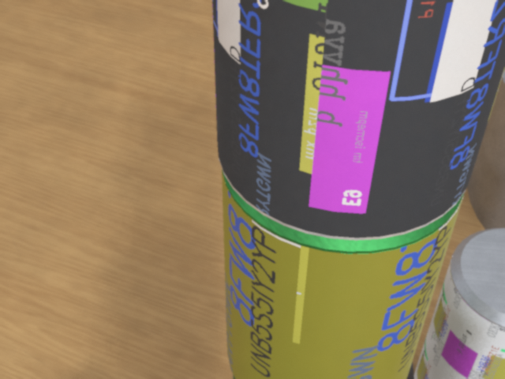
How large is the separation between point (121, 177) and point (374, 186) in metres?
0.43

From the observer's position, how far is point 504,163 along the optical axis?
48.8 cm

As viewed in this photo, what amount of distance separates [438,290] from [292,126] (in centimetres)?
36.3

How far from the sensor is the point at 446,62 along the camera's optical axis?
0.14 m

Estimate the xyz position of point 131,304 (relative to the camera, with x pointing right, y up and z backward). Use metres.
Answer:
(-0.083, -0.079, -0.482)

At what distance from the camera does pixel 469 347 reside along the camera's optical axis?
35.4 cm

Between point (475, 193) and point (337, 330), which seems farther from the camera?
point (475, 193)

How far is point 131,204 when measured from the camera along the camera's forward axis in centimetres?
54.9

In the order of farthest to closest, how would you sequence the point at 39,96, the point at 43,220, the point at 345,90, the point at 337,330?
1. the point at 39,96
2. the point at 43,220
3. the point at 337,330
4. the point at 345,90

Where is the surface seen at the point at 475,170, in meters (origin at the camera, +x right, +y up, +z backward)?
(0.171, 0.015, -0.542)

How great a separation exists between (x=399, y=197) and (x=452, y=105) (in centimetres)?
2.7

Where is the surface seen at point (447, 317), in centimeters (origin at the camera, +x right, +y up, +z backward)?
(10.0, -6.6, -36.3)

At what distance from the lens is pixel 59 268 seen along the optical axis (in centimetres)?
50.4

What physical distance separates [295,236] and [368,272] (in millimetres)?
23

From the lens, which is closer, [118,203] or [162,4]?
[118,203]

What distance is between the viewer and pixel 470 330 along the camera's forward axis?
347 mm

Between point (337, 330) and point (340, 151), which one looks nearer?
point (340, 151)

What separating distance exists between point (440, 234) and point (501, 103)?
0.31 m

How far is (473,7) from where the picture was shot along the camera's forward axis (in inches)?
5.43

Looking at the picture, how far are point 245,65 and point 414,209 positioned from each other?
5.6cm

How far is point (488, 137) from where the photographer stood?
19.97 inches

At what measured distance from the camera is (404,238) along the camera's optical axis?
0.626ft

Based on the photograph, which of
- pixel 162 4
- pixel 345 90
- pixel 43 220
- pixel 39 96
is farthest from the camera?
pixel 162 4
